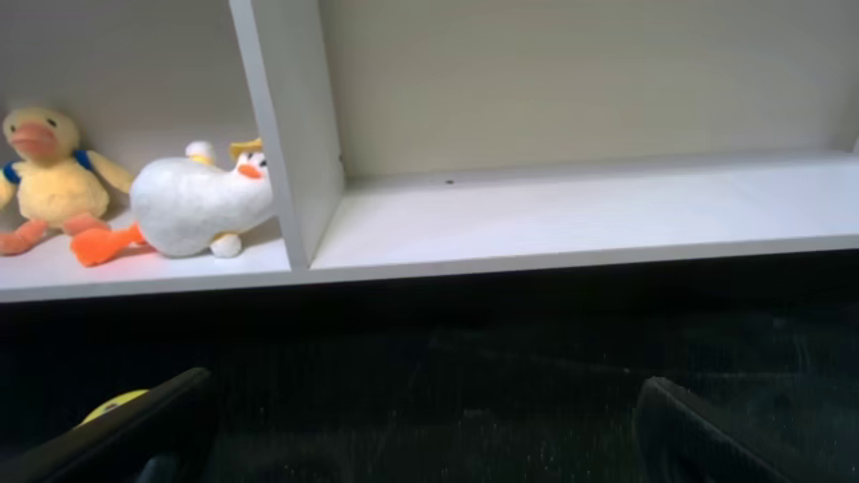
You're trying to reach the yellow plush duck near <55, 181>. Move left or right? left
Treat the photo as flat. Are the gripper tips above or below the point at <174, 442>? above
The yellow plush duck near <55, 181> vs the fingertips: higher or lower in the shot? higher
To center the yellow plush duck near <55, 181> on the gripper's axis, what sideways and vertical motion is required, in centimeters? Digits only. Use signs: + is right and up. [-33.0, -5.7]
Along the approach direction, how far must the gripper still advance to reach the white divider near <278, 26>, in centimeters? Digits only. 24.5
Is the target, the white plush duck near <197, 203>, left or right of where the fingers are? left
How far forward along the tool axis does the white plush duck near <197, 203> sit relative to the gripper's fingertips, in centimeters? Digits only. 21.5
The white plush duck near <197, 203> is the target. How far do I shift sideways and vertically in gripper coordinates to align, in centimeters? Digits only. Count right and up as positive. [-16.9, -4.8]
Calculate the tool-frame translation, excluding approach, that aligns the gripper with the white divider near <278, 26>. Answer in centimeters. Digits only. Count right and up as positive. [-10.2, 6.5]
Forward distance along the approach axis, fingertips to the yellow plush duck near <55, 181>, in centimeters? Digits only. 28.2
